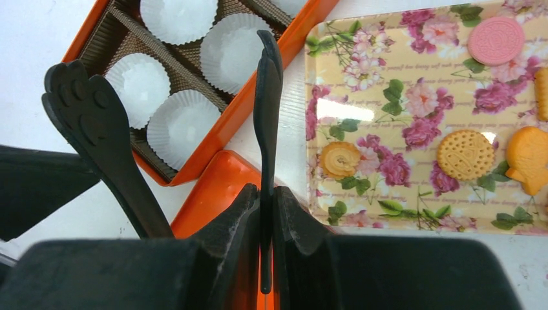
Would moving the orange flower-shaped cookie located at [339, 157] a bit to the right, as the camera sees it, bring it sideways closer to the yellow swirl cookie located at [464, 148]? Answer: yes
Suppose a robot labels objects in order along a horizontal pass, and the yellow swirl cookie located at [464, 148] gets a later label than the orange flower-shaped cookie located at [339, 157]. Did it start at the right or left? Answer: left
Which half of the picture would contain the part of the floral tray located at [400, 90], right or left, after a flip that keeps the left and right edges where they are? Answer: right
